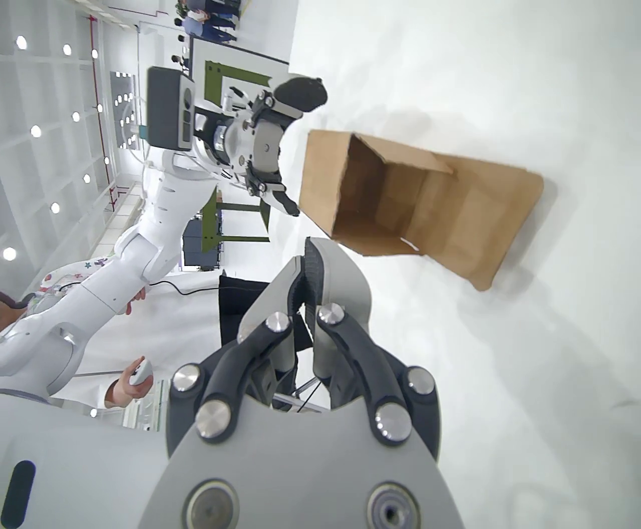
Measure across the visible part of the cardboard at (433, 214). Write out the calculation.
Actual size ≈ 17.9 cm
Edges: (301, 186), (516, 233)
Apparent size = √((516 - 301)² + (233 - 186)²) = 220 px
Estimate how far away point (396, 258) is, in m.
0.242
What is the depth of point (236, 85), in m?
0.732
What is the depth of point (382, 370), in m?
0.065
